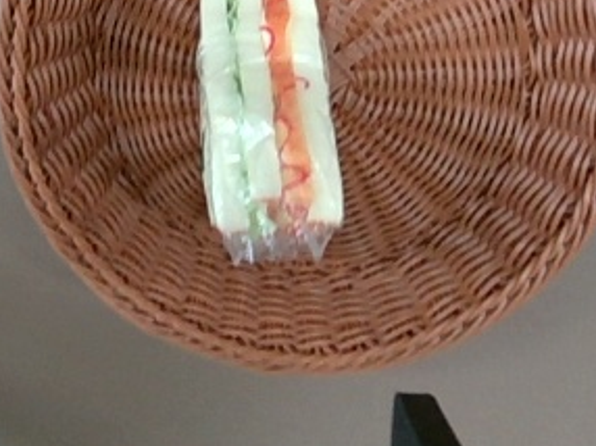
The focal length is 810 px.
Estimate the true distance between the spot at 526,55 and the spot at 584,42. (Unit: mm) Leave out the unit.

32

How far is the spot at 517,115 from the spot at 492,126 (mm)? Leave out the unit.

13

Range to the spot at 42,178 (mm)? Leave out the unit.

373

